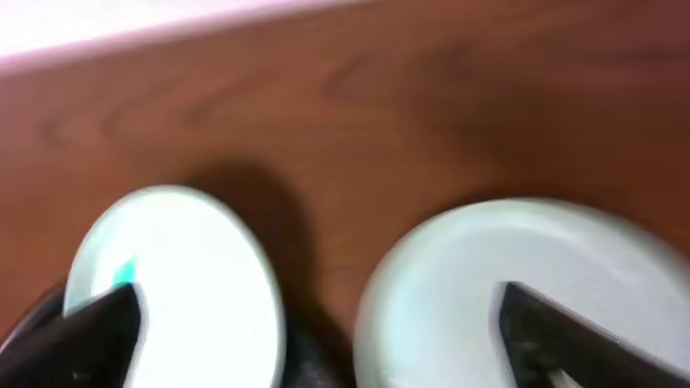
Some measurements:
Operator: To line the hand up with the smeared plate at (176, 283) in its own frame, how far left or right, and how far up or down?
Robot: Left by 103 millimeters and down by 120 millimeters
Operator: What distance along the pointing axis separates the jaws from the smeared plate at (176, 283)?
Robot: 152 millimeters
